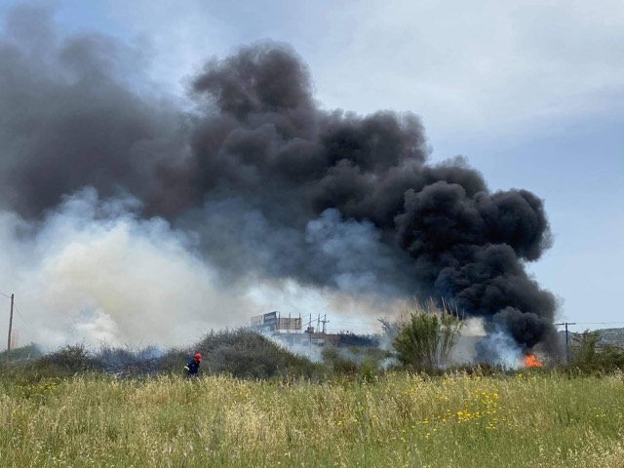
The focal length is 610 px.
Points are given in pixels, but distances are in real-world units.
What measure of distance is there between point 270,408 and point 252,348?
50.7 feet

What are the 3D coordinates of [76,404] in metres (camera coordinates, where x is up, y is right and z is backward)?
(-3.23, -4.47, -11.62)

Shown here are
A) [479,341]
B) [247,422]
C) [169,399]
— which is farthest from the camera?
[479,341]

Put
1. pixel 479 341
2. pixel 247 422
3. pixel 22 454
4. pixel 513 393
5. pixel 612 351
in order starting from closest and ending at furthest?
pixel 22 454 < pixel 247 422 < pixel 513 393 < pixel 612 351 < pixel 479 341

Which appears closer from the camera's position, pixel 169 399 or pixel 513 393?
pixel 513 393

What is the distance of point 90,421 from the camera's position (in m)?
9.48

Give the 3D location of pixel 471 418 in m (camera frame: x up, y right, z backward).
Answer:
(-2.80, 2.42, -9.28)

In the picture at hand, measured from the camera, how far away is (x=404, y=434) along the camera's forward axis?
8586 millimetres

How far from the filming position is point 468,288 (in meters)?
38.8

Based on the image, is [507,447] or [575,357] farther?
[575,357]

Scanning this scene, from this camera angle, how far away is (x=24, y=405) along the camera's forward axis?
34.4 ft

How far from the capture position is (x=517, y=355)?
3369 centimetres

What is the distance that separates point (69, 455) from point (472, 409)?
617 cm

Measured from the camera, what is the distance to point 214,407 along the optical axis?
11.4 m

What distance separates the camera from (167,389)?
44.8 ft

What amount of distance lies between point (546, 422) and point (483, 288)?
30.8 meters

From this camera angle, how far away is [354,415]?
971cm

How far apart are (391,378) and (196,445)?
8.15 metres

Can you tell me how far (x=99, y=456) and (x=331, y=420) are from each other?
335 centimetres

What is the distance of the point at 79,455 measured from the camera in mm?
7297

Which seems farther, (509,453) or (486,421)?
(486,421)

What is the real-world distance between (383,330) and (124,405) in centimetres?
1793

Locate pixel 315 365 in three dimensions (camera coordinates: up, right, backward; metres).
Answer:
(-5.27, 0.14, -24.62)
